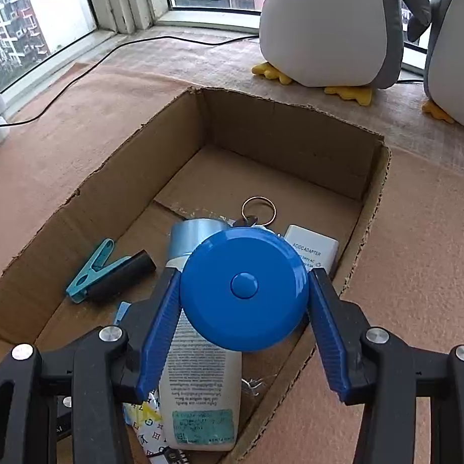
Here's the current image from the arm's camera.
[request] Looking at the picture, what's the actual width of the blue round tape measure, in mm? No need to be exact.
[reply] approx. 47 millimetres
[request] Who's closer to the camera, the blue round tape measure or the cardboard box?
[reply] the blue round tape measure
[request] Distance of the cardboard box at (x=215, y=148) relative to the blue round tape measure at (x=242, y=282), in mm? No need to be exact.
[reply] approx. 192 millimetres
